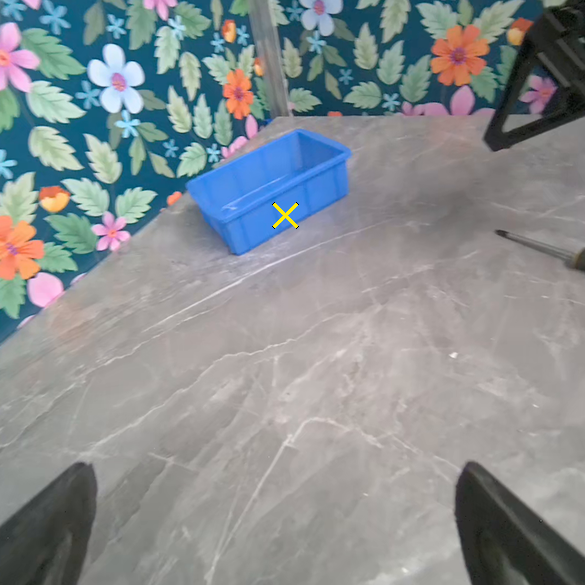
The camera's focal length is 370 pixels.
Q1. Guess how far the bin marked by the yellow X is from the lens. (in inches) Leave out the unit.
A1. 18.9

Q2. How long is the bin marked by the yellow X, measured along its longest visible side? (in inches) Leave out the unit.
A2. 8.0

